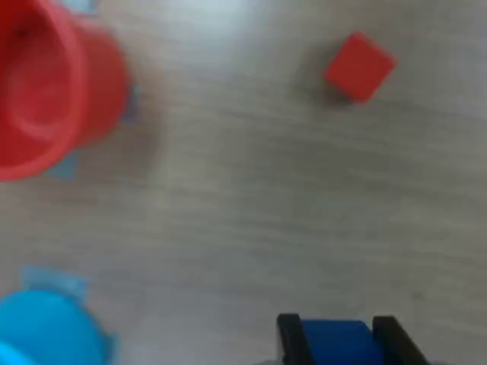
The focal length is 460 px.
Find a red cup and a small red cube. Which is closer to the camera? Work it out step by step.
Red cup: at (65, 77), depth ~ 26.8 cm
Small red cube: at (361, 66), depth ~ 22.7 cm
Comparison: 22.7 < 26.8
Answer: small red cube
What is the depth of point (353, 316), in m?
0.286
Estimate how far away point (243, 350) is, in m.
0.301
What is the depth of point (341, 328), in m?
0.147
